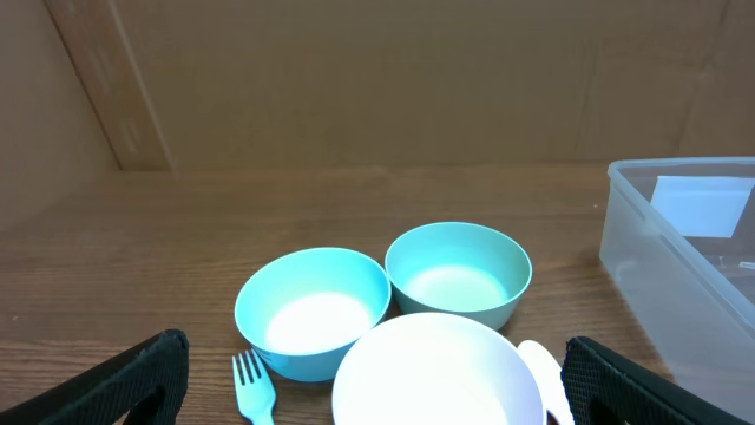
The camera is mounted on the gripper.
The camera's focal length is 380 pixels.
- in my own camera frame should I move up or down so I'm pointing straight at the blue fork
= down
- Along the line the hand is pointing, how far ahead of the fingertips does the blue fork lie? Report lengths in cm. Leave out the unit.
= 11.5
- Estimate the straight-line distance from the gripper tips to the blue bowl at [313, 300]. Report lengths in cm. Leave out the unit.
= 26.2
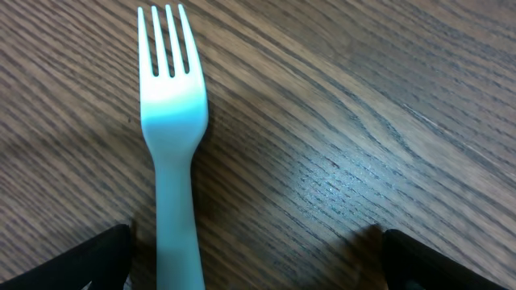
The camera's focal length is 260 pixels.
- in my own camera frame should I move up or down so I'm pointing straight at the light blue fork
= up
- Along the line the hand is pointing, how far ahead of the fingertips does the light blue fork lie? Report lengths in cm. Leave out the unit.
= 2.5
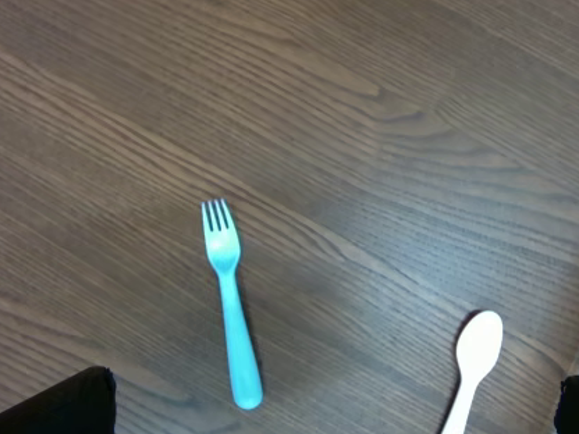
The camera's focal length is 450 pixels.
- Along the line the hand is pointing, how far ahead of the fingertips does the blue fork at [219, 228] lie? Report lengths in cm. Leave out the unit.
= 24.0
